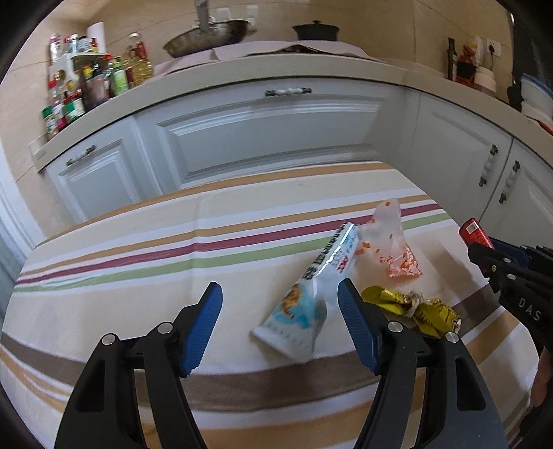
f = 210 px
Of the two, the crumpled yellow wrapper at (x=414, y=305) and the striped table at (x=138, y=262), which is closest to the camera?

The crumpled yellow wrapper

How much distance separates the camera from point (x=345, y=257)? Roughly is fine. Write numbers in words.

Fourteen centimetres

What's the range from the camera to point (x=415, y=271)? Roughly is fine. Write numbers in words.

Fifteen centimetres

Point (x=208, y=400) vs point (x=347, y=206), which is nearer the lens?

Point (x=208, y=400)

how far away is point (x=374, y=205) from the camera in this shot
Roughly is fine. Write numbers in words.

Twenty-two centimetres

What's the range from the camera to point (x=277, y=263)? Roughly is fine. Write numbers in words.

Eighteen centimetres

